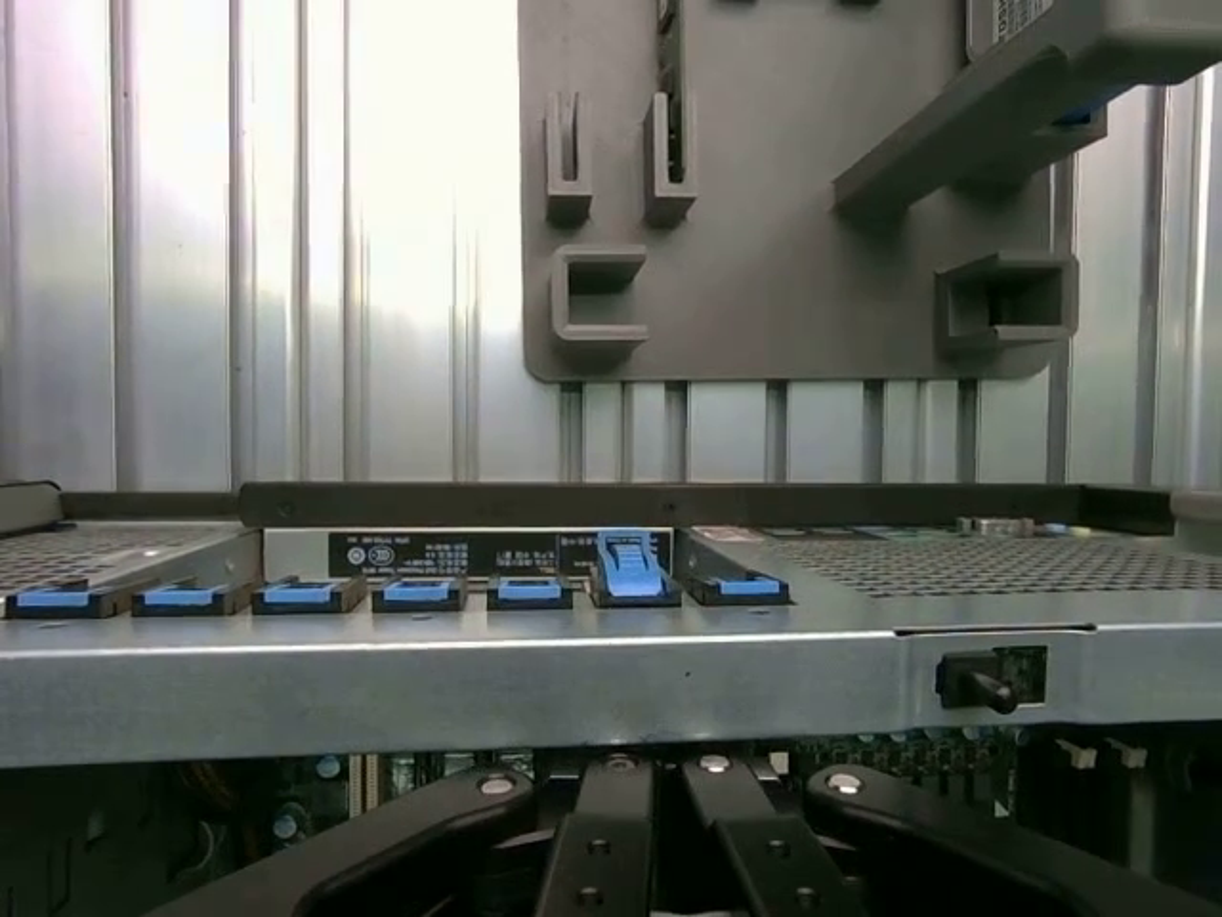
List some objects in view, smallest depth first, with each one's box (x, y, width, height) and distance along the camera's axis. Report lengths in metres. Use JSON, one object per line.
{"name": "black knob", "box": [960, 672, 58, 42], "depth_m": 0.118}
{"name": "gray metal server chassis", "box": [0, 485, 1222, 283], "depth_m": 0.122}
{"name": "blue latch", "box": [15, 588, 79, 21], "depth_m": 0.130}
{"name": "blue latch", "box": [141, 586, 77, 22], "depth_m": 0.132}
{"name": "blue latch", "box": [262, 583, 74, 23], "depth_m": 0.135}
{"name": "blue latch", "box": [382, 579, 72, 25], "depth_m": 0.137}
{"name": "blue latch", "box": [496, 579, 67, 23], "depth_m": 0.140}
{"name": "blue latch", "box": [712, 577, 69, 21], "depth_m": 0.144}
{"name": "blue latch", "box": [598, 531, 68, 67], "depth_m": 0.153}
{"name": "gray plastic panel", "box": [519, 0, 531, 380], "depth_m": 0.288}

